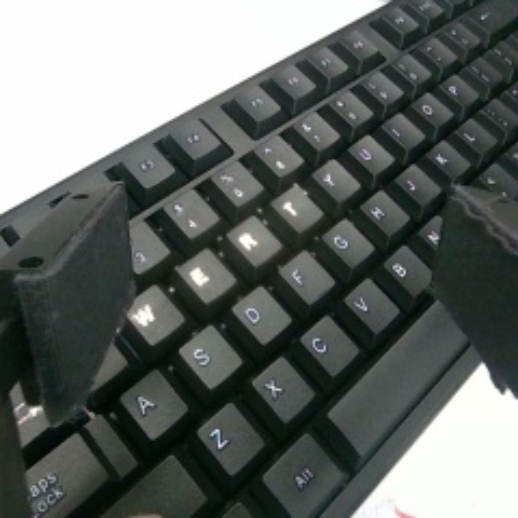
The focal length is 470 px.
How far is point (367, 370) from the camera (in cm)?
13.6
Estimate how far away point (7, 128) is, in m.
0.172
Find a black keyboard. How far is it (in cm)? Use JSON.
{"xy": [292, 359], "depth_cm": 13.4}
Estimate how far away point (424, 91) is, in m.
0.189
